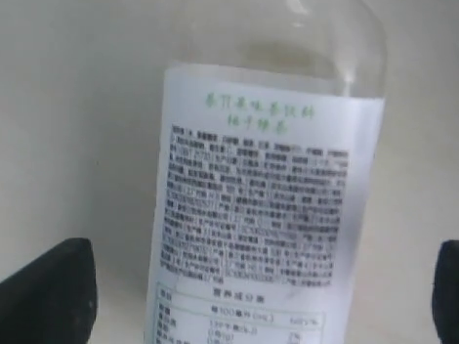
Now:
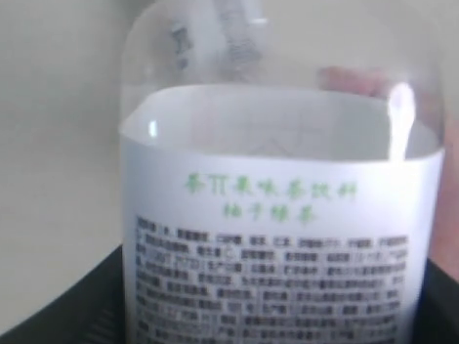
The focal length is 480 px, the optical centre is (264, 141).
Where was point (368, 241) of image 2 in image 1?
moved
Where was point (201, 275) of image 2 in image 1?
moved
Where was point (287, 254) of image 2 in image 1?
moved
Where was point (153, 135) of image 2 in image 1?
moved
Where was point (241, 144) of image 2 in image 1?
moved
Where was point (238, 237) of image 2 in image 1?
moved
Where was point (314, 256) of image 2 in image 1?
moved
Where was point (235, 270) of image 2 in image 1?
moved
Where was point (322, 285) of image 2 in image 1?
moved
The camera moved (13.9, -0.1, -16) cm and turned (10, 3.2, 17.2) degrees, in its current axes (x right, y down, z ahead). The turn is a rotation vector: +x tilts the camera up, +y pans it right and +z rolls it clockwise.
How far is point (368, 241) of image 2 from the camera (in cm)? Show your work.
In image 1: it moved, so can't triangulate
Estimated depth ≈ 8.3 cm
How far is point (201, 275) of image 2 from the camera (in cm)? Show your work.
In image 1: it moved, so can't triangulate
Estimated depth ≈ 8.1 cm
